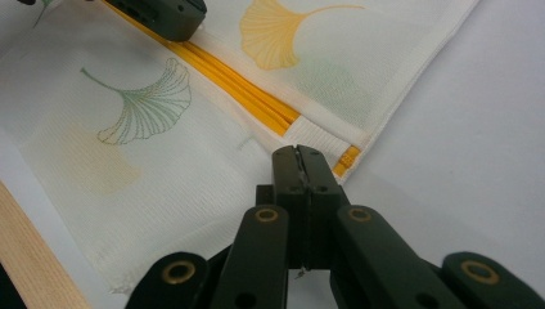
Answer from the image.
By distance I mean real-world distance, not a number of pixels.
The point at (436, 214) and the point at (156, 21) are 142 millimeters apart.
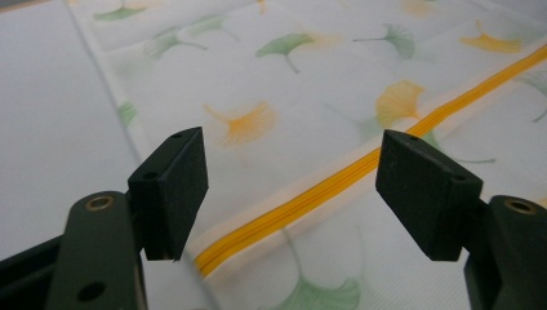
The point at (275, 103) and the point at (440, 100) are 136 millimeters apart.
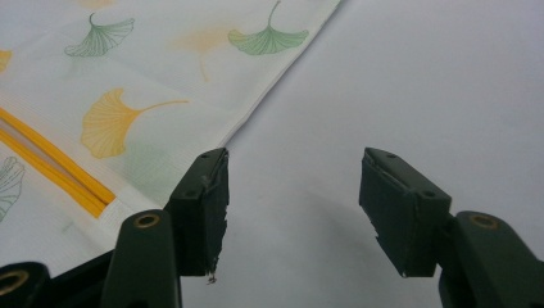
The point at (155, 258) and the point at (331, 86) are 141 millimeters apart.
